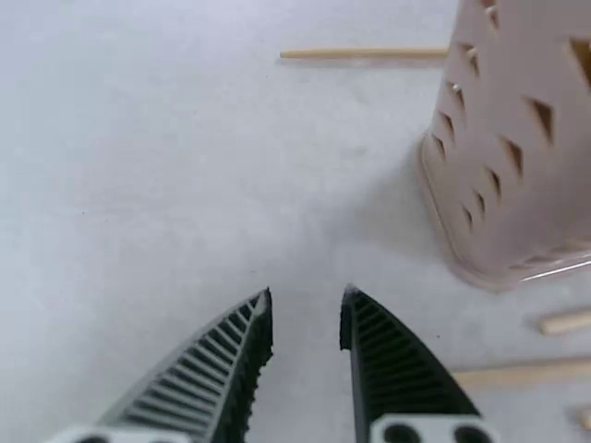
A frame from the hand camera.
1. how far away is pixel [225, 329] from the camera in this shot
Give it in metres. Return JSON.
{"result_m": 0.109}
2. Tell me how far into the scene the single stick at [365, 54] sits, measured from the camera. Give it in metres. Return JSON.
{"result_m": 0.205}
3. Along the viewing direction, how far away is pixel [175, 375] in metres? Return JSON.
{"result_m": 0.091}
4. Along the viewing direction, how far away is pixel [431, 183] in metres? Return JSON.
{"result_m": 0.183}
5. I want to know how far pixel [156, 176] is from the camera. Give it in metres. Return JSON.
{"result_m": 0.206}
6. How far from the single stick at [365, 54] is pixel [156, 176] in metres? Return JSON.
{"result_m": 0.118}
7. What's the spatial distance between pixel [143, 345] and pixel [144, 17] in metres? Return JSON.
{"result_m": 0.173}
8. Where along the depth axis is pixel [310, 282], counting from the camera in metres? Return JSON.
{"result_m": 0.183}
